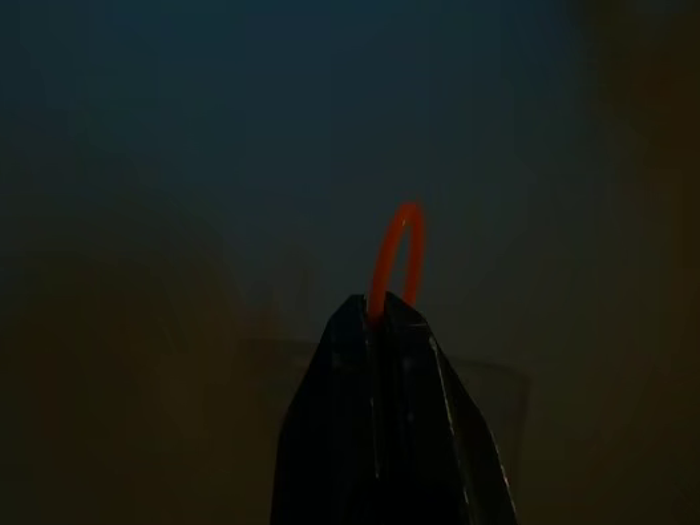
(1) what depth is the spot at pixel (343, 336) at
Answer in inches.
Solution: 3.4
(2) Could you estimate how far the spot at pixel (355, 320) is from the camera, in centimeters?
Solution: 8.9
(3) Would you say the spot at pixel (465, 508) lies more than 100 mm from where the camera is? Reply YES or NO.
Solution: NO
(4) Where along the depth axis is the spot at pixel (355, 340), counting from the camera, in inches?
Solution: 3.3
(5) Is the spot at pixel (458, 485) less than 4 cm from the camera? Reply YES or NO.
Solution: NO
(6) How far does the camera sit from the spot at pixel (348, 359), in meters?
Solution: 0.081
